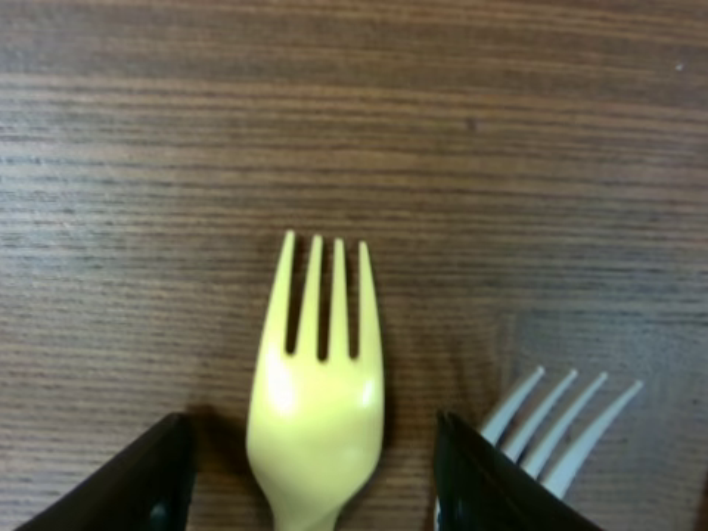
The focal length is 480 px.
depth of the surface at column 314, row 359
9.5 centimetres
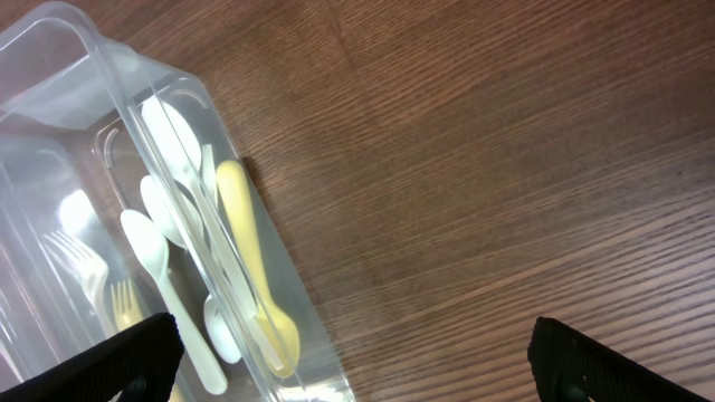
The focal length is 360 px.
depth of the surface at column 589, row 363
7.2 centimetres
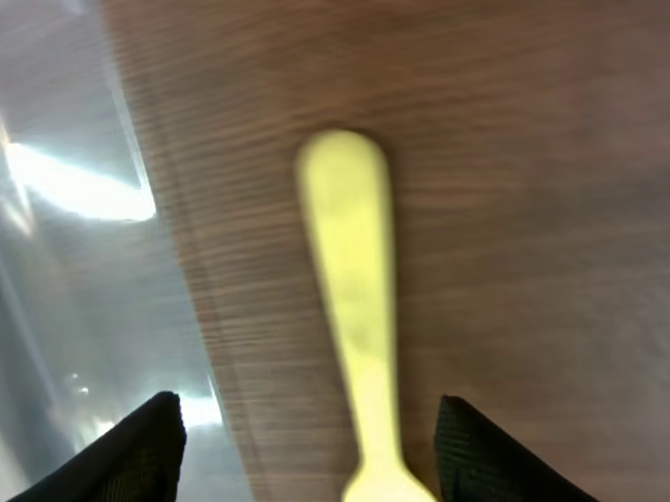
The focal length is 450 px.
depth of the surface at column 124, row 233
14.7 centimetres
